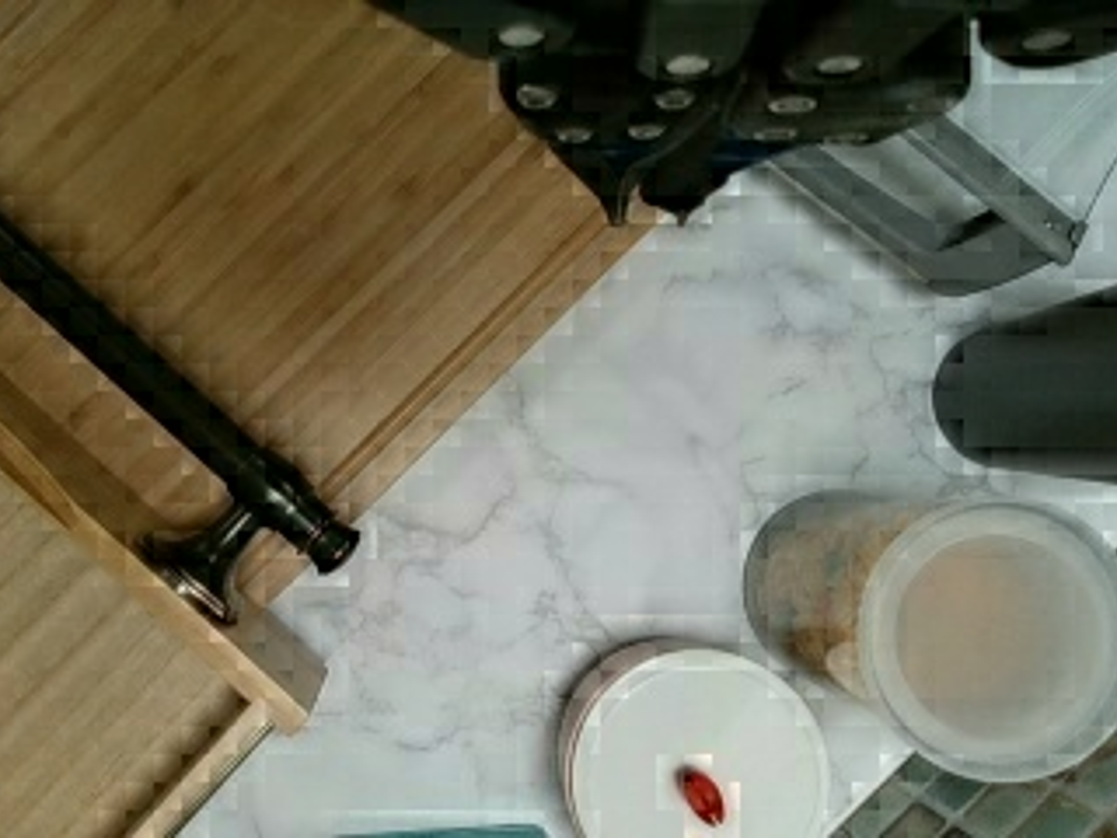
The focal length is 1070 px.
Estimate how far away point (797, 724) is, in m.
0.472
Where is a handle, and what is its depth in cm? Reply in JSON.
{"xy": [54, 315], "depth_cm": 45.2}
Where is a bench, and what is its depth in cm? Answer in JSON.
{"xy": [588, 473], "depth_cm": 53.9}
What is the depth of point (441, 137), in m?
0.525
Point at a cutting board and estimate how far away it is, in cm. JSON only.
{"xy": [274, 225], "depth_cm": 52.1}
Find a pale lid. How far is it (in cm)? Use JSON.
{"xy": [982, 630], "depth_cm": 39.0}
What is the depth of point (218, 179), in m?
0.521
